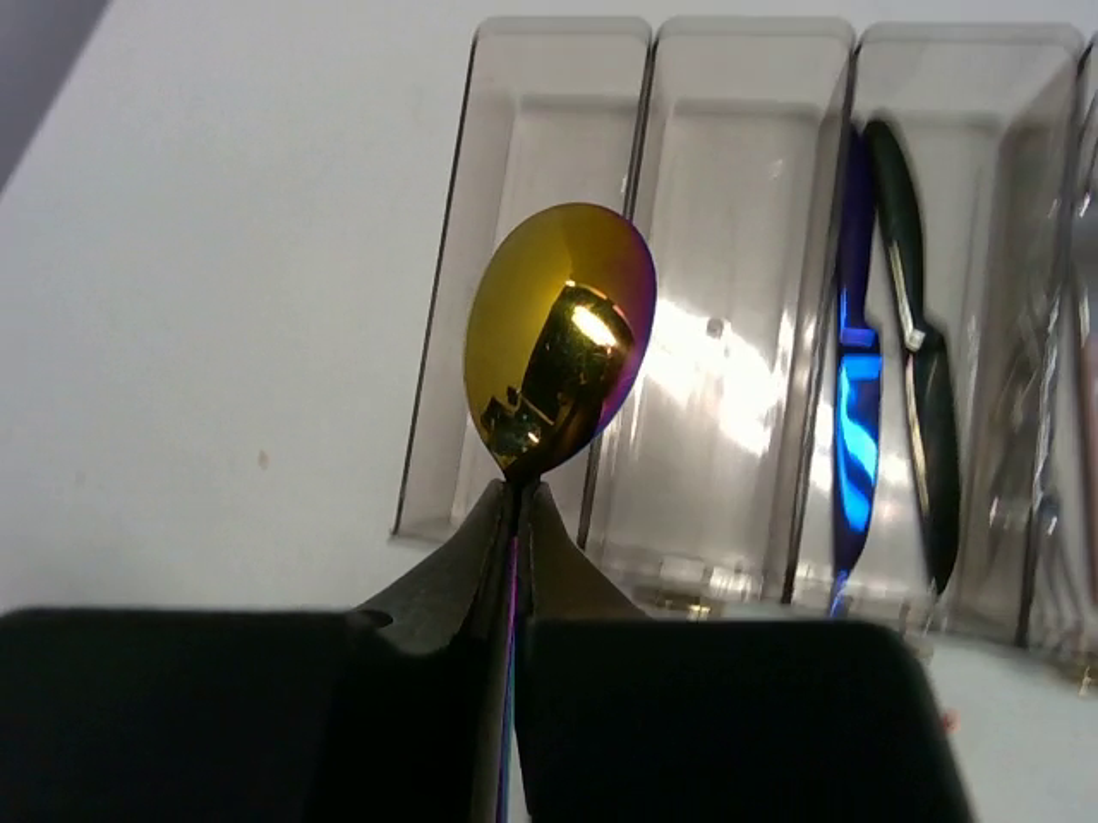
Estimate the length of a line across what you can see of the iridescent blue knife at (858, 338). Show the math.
True size ≈ 19.4 cm
Edges: (855, 565), (861, 138)
Size in the image = √((861 - 855)² + (565 - 138)²) = 427 px
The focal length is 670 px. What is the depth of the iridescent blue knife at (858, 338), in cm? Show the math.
Depth = focal length · true size / size in the image = 670 · 19.4 / 427 = 30.4 cm
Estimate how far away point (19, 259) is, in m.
0.408
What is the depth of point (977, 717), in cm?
28.4
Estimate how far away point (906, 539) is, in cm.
29.3
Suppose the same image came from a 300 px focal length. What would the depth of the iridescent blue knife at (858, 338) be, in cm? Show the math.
Depth = focal length · true size / size in the image = 300 · 19.4 / 427 = 13.6 cm
